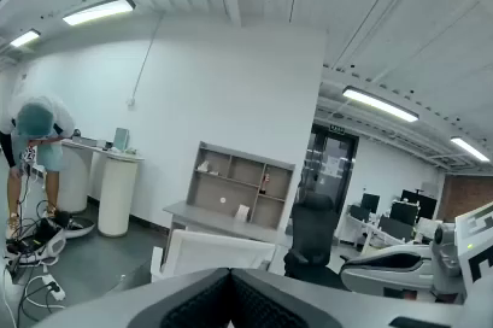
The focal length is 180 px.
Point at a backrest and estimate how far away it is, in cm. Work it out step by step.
Pixel: (194, 252)
Edge pixels: (169, 253), (271, 244)
Apparent span = √((271 − 169)² + (253 − 244)²) = 102 px
Physical span ≈ 44.7 cm
Depth = focal length × physical span ÷ apparent span = 180 × 44.7 ÷ 102 = 78.9 cm
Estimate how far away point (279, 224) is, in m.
1.602
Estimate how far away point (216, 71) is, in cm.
171.8
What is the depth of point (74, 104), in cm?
197.0
